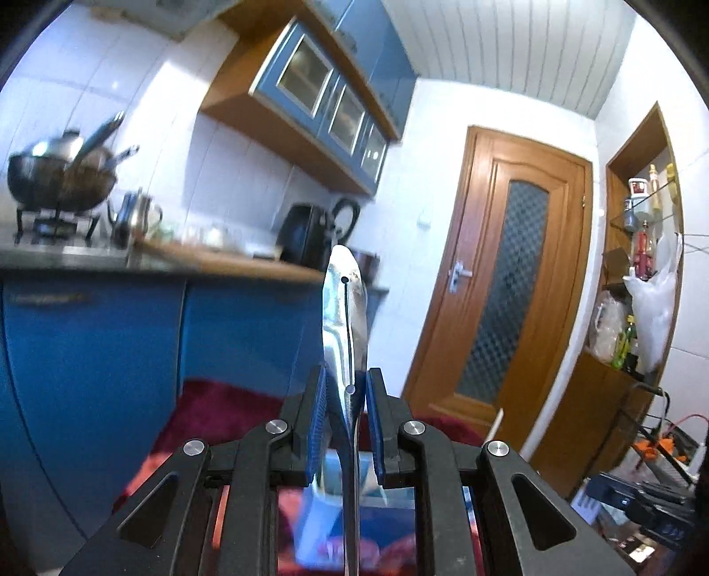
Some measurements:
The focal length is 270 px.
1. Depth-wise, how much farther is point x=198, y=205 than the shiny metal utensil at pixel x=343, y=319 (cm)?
77.2 cm.
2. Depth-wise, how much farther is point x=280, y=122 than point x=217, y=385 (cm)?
36.3 cm.
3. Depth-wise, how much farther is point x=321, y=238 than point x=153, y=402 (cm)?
73.1 cm.
